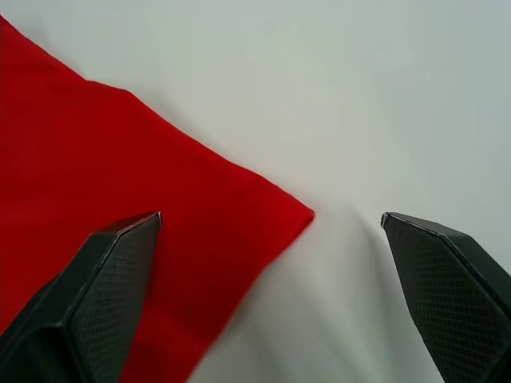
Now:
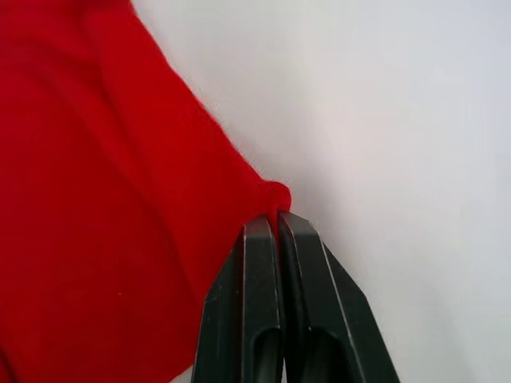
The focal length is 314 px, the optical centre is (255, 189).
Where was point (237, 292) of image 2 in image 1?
on the gripper
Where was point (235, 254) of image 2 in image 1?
on the gripper
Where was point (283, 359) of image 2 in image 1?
on the gripper
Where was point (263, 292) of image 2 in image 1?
on the gripper
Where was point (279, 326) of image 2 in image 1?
on the gripper
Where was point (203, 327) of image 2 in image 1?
on the gripper
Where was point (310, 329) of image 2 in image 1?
on the gripper
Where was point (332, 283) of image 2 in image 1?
on the gripper
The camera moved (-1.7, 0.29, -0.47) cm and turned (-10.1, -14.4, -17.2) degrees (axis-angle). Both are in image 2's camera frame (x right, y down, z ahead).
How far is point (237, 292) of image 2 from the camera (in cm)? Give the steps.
In image 1: it moves with the camera, so can't triangulate
Depth: about 6.2 cm
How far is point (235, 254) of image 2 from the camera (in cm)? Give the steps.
In image 1: it moves with the camera, so can't triangulate
Depth: about 7.2 cm
